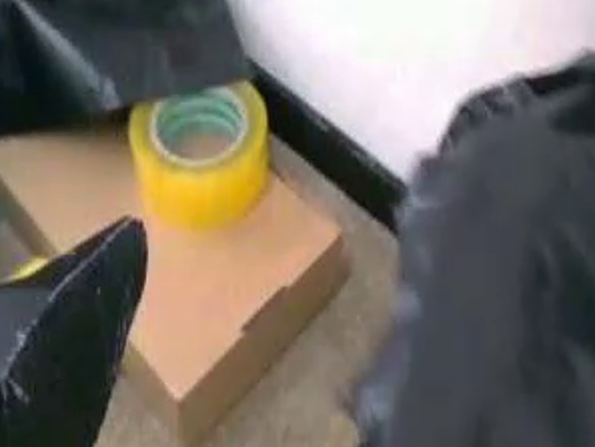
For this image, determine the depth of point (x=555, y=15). 44.4 cm from the camera.
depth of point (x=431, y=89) It's about 55.3 cm away.
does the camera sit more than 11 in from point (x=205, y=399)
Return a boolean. true
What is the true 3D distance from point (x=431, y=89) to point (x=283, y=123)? They're about 20.4 cm apart.
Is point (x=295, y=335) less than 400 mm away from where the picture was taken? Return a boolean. false
